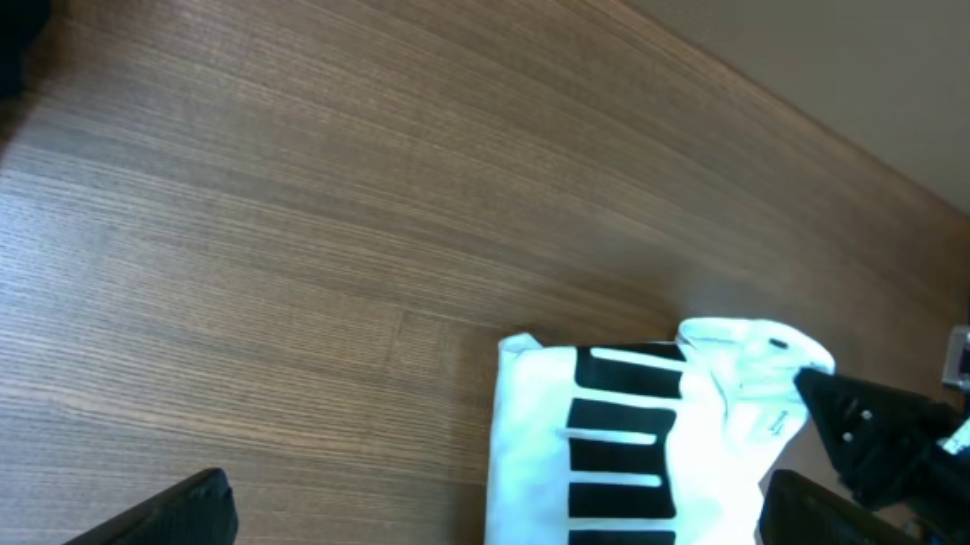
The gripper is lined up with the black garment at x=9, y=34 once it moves 23.5 cm left and 7.4 cm up.
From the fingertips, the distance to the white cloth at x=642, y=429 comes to 29.0 cm.
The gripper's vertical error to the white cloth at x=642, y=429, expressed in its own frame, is 16.4 cm down.
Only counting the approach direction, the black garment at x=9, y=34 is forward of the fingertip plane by 21.7 cm.
